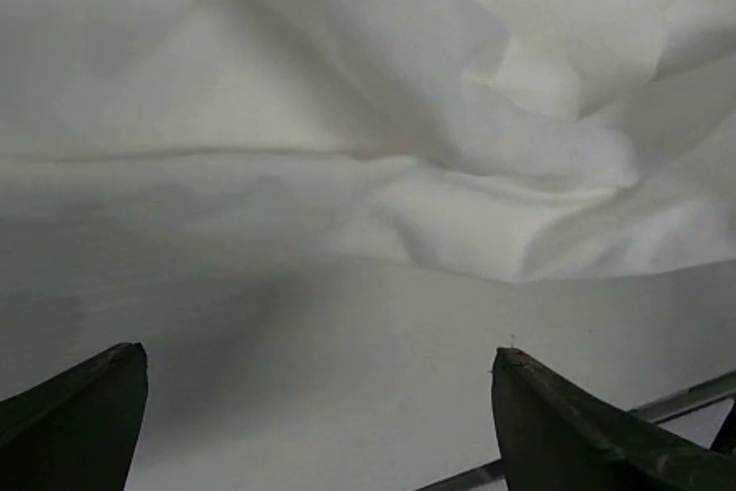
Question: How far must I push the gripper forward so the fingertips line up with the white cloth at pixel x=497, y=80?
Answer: About 4.0 in.

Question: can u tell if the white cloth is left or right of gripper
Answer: Right.

